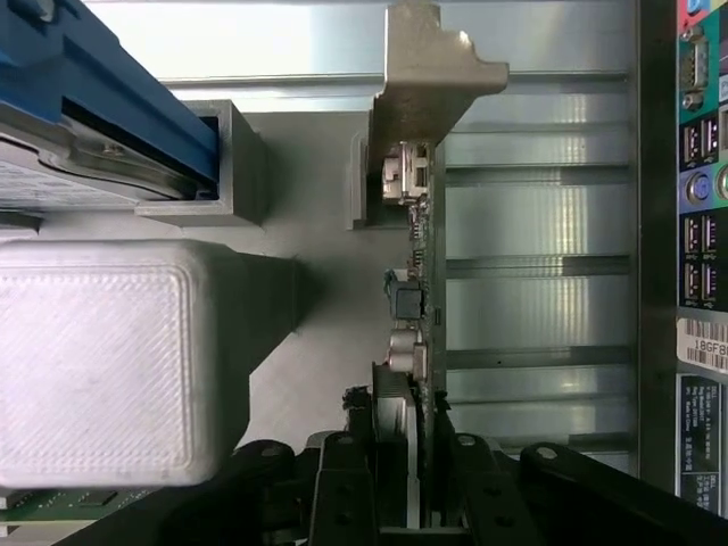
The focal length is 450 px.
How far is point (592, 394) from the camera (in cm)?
19.5
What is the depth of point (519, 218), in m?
0.193
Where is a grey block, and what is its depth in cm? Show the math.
Pixel: (101, 352)
Opposite edges: (148, 241), (148, 486)
Size in pixels = 486 - 241 = 245 px
Physical size ≈ 2.8 cm
Distance from the camera = focal length · physical size / size in pixels = 450 · 2.8 / 245 = 5.1 cm
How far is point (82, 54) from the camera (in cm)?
7.5
